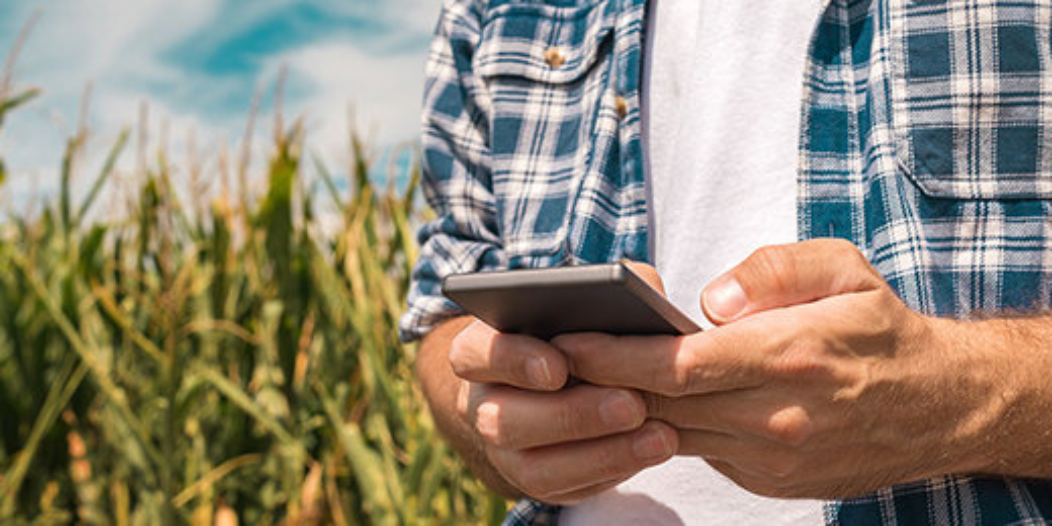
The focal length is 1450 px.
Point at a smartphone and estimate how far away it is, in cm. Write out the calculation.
Pixel: (567, 302)
Edges: (444, 292), (698, 328)
Apparent size = √((698 − 444)² + (328 − 292)²) = 257 px
Physical size ≈ 10.3 cm
Distance from the camera = focal length × physical size / apparent size = 1450 × 10.3 / 257 = 58.1 cm
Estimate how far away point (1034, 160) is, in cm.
71.5
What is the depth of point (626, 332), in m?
0.608
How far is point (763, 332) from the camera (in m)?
0.590
